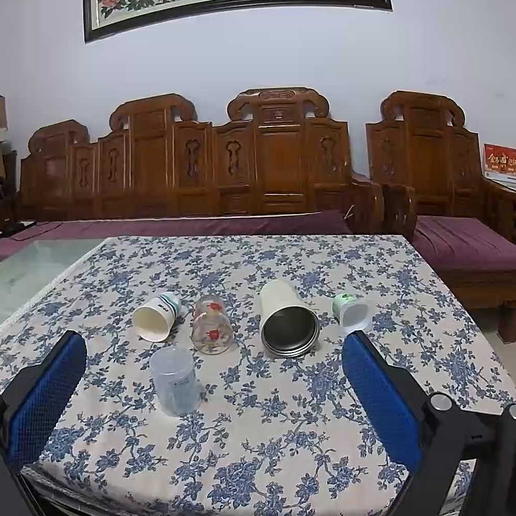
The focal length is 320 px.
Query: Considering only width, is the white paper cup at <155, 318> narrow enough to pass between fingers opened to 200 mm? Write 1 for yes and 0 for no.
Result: 1
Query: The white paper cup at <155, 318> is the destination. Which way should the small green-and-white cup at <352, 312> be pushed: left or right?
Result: Left
